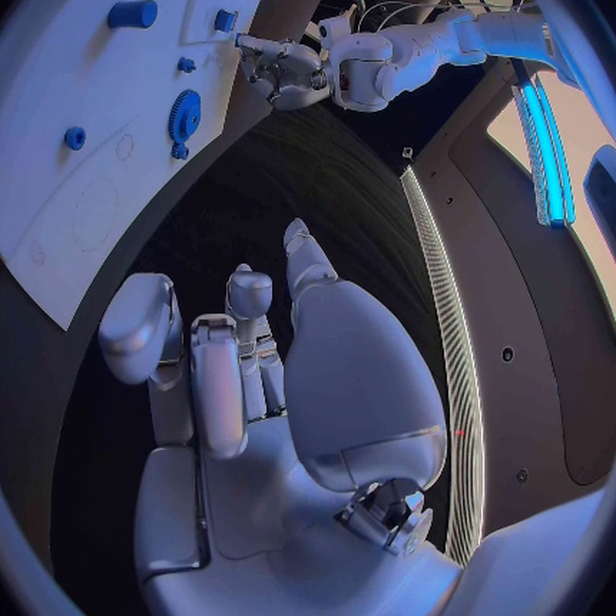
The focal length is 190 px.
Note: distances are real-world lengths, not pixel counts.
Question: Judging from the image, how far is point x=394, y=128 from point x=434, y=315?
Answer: 2.54 meters

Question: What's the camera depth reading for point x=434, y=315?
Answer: 1.46 meters

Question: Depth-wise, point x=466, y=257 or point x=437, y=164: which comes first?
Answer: point x=466, y=257

